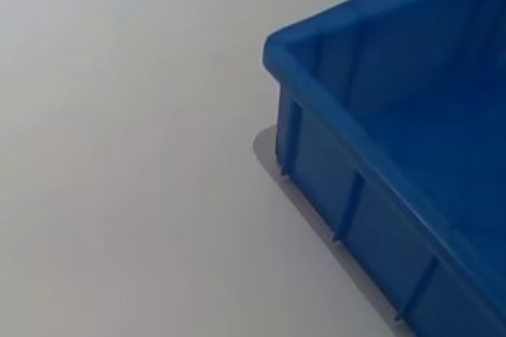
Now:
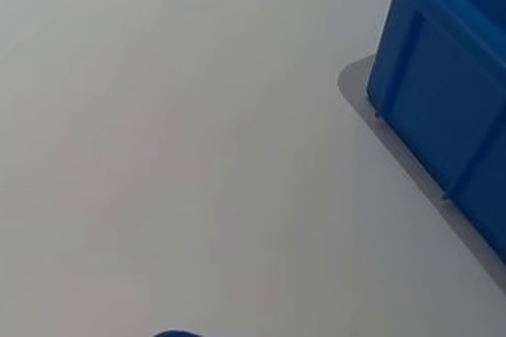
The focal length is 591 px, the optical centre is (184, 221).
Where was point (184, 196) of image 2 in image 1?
[124, 244]
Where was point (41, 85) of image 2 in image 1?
[11, 156]
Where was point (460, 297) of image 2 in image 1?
[343, 320]
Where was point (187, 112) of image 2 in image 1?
[129, 175]
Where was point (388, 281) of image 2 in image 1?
[286, 308]
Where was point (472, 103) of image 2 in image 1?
[340, 168]
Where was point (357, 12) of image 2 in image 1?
[274, 87]
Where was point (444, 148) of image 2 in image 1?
[330, 201]
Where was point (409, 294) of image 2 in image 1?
[302, 319]
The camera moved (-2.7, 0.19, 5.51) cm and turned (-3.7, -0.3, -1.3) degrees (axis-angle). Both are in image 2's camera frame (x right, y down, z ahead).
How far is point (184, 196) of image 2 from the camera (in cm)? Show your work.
Same point in image 1: (124, 244)
Lens distortion: small
With the camera's turn undone = (124, 244) rotated by (3.7, 0.3, 1.3) degrees = (127, 204)
Shift in x = 127 - 184 = -57 px
Pixels from centre = 127 - 184 = -57 px
Depth = (focal length × move right - pixels from centre × move ahead) / shift = (591 × (-2.7) - (-57) × 5.51) / (-57) = (-1595.7 - (-314.07)) / (-57) = -1281.63 / (-57) = 22.5 cm
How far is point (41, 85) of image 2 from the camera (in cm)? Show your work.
Same point in image 1: (11, 156)
Lens distortion: small
With the camera's turn undone = (11, 156) rotated by (3.7, 0.3, 1.3) degrees = (15, 113)
Shift in y = 113 - 85 = 28 px
Pixels from centre = 113 - 221 = -108 px
Depth = (focal length × move down - pixels from centre × move ahead) / shift = (591 × 0.19 - (-108) × 5.51) / 28 = (112.29 - (-595.08)) / 28 = 707.37 / 28 = 25.3 cm
